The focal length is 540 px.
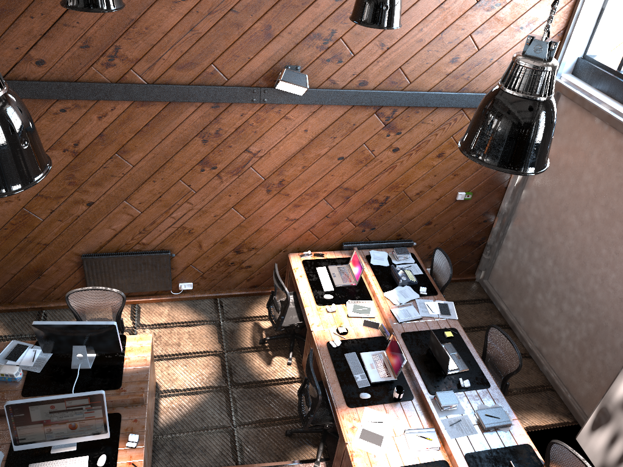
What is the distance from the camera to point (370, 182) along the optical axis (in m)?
6.68

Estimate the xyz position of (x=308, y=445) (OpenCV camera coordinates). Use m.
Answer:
(-0.03, 2.18, 5.54)

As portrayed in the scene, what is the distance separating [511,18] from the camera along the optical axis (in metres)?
5.82

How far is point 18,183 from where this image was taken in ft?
6.64

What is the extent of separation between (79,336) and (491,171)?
17.1ft

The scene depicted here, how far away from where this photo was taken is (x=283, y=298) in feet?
19.8

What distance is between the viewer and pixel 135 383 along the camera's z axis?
16.5ft

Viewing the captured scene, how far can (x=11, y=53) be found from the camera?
4.94 meters

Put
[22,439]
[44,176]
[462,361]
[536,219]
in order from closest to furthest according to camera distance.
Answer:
[44,176] < [22,439] < [462,361] < [536,219]

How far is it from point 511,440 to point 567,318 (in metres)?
2.00

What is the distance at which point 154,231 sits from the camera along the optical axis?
6.40 metres

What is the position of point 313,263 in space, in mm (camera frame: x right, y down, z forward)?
(19, 379, 6782)

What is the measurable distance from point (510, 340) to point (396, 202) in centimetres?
225

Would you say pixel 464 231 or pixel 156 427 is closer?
pixel 156 427

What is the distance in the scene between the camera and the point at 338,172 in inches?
256

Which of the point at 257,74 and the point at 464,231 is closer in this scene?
the point at 257,74

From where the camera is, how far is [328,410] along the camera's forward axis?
5356 mm

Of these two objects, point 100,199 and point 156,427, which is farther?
point 100,199

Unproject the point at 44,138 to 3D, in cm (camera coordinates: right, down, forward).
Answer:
(-271, -96, 546)

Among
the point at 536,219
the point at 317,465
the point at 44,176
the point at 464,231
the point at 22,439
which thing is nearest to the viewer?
the point at 44,176

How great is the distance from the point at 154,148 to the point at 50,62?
126cm

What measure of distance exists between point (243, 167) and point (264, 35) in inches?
58.6

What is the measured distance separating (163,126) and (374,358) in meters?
3.27
